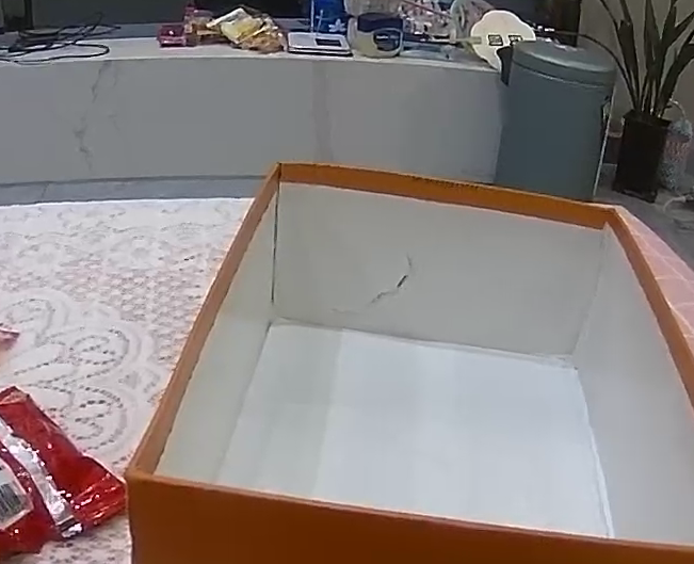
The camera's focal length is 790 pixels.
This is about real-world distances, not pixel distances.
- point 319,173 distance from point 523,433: 19 centimetres
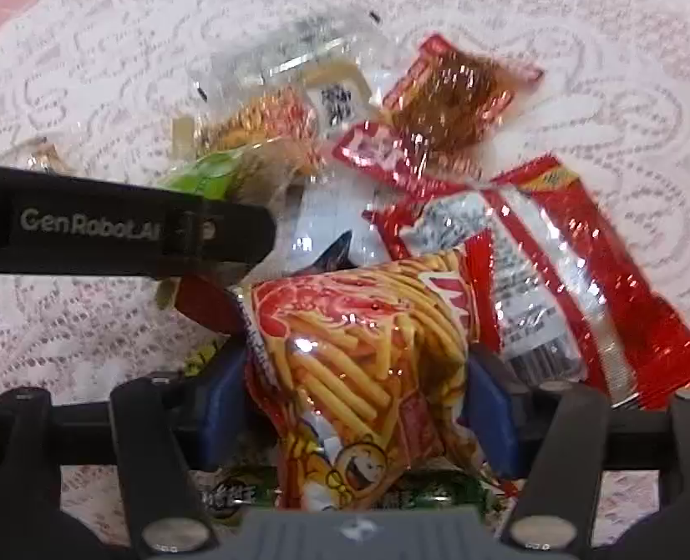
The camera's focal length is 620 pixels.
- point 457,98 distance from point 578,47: 10 centimetres
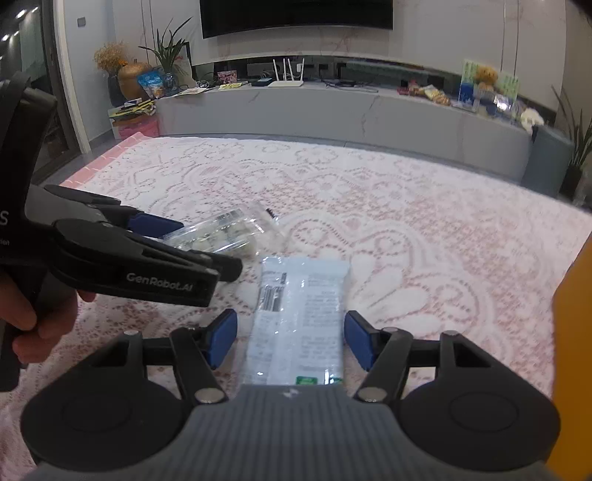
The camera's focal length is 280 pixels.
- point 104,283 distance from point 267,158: 30 centimetres
